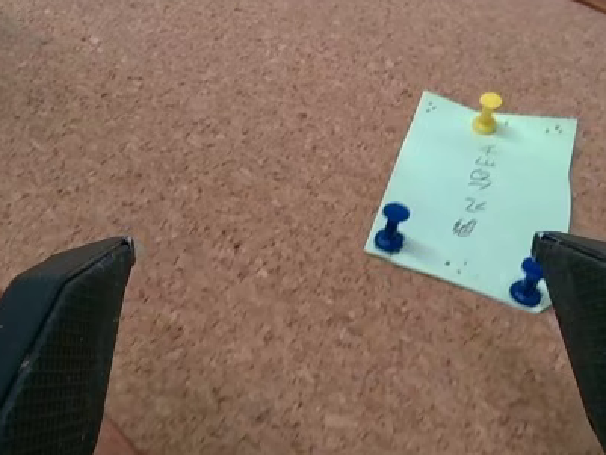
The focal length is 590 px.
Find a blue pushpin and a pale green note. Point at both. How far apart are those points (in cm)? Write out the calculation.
Blue pushpin: pixel (389, 239), depth ≈ 17.1 cm
Pale green note: pixel (479, 194), depth ≈ 18.8 cm
Offset across the image ≈ 3.5 cm
Depth offset = 18.8 − 17.1 = 1.7 cm
Total distance = √(offset across the image² + depth offset²) = √(3.5² + 1.7²) = 3.9 cm
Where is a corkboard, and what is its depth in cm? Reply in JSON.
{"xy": [166, 49], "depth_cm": 23.6}
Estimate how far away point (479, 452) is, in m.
0.133
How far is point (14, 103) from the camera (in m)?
0.207
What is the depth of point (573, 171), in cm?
20.2
